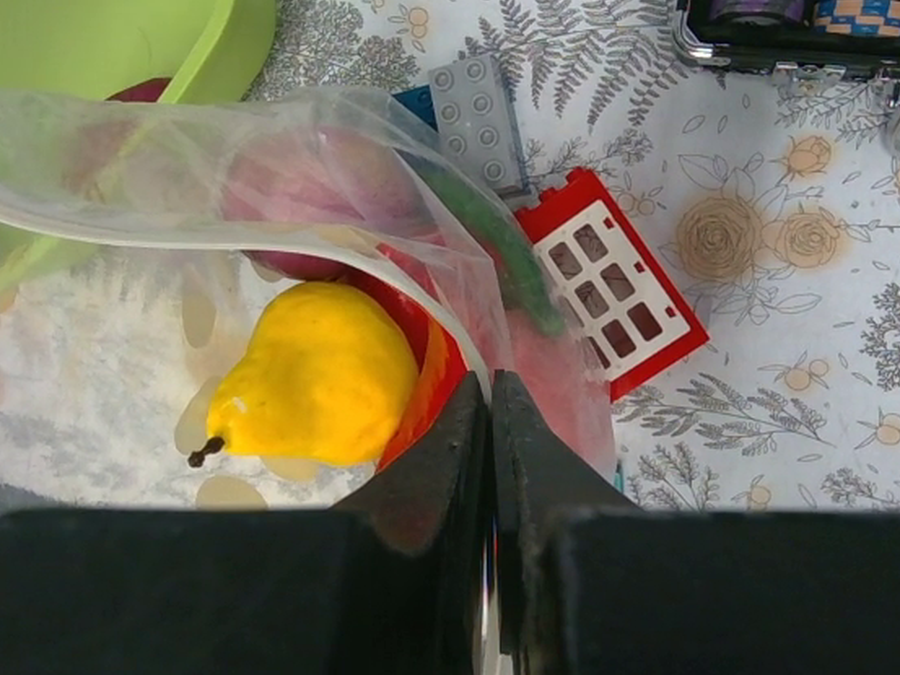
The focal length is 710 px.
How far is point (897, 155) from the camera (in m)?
0.316
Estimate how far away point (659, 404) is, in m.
0.353
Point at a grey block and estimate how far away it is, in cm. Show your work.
Pixel: (480, 145)
Edge pixels: (440, 137), (514, 122)
Size in the image = √((514 - 440)² + (137 - 122)²) = 76 px
Physical size ≈ 3.5 cm
Depth = focal length · physical size / size in the image = 710 · 3.5 / 76 = 32.7 cm
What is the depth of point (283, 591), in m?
0.032
